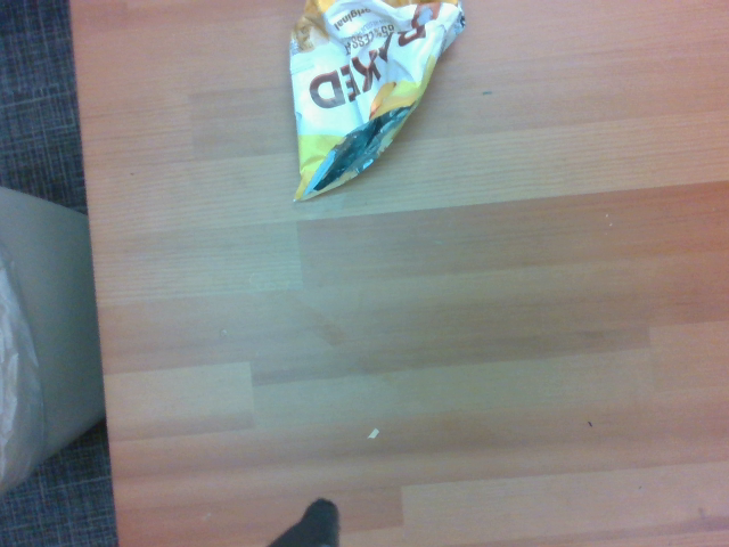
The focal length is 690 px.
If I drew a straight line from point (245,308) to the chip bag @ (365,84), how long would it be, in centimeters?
15.8 centimeters
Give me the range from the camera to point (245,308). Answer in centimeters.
44.0 centimeters
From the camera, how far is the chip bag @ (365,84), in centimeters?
41.5 centimeters
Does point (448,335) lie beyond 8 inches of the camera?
yes
